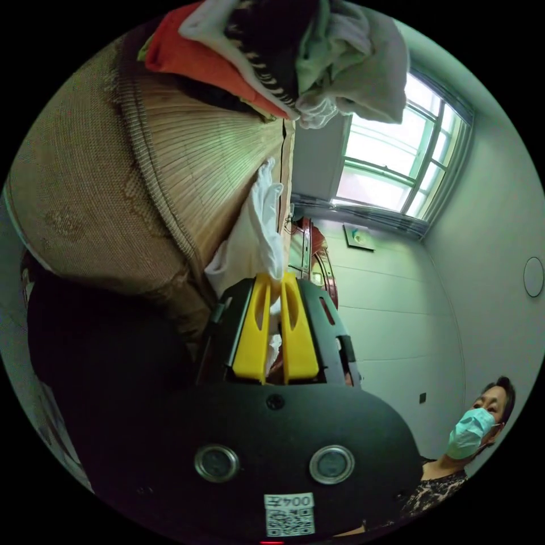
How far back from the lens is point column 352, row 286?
Roughly 194.6 centimetres from the viewpoint.
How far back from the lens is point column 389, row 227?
Roughly 250.7 centimetres from the viewpoint.
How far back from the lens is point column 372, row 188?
Roughly 225.8 centimetres from the viewpoint.
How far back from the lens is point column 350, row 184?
Roughly 230.5 centimetres from the viewpoint.
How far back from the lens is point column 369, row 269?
Roughly 210.4 centimetres from the viewpoint.
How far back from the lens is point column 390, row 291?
Roughly 188.0 centimetres from the viewpoint.
